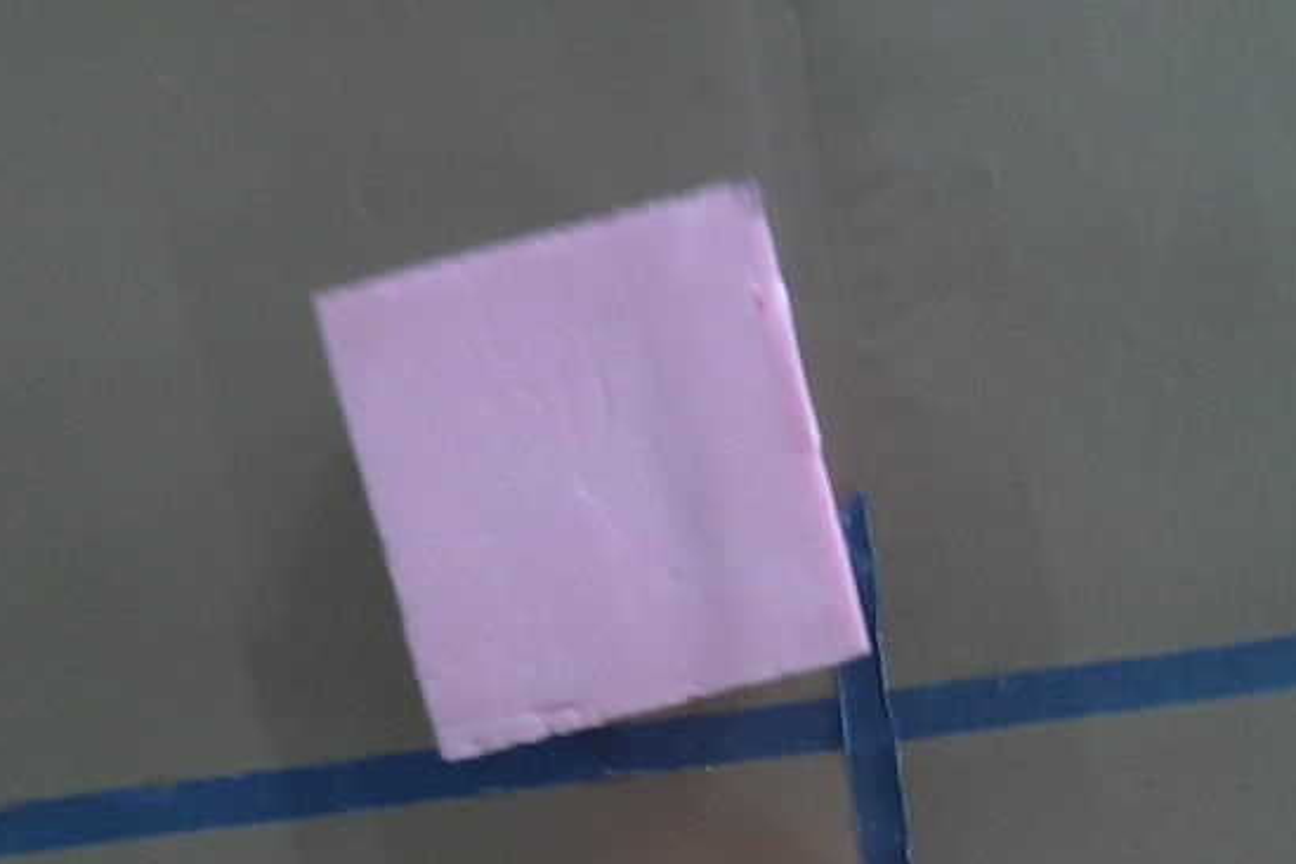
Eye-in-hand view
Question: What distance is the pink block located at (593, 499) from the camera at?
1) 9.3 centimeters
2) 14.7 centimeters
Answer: 2

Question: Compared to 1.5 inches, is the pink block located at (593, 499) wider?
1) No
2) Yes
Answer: 2

